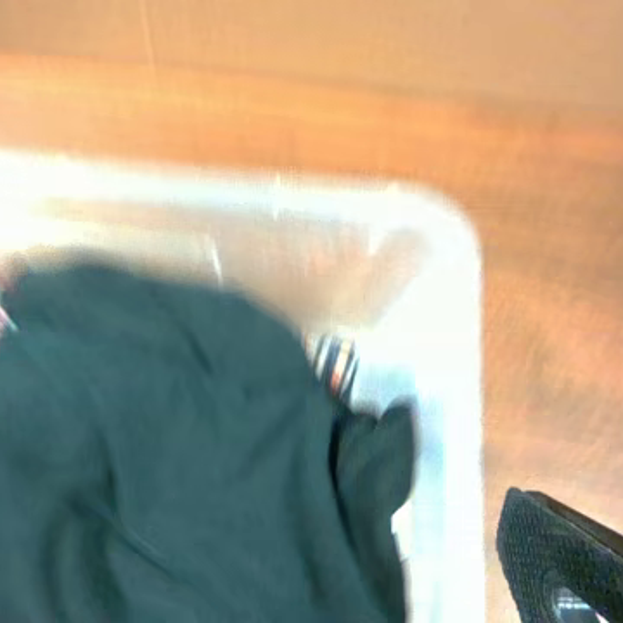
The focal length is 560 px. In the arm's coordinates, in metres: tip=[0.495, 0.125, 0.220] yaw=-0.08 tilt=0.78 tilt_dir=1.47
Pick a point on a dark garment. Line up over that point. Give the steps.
Dark garment: at (182, 492)
Where the gripper would land: (238, 514)
Offset right in the image ≈ -0.024 m
Offset up in the image ≈ 0.009 m
Image right, in the arm's axes = (cos(yaw), sin(yaw)) = (cos(-0.08), sin(-0.08)) = (0.997, -0.080)
Image up, in the arm's axes = (-sin(yaw), cos(yaw)) = (0.080, 0.997)
Move = offset right × image right + offset up × image up = -0.024 × (0.997, -0.080) + 0.009 × (0.080, 0.997) = (-0.023, 0.011) m
Target = tip + move = (0.495, 0.125) + (-0.023, 0.011) = (0.472, 0.136) m
Distance to move = √((-0.023)² + 0.011²) = 0.025 m
Lined up to begin with (within 0.02 m)? 0.025 ≥ 0.02, so no
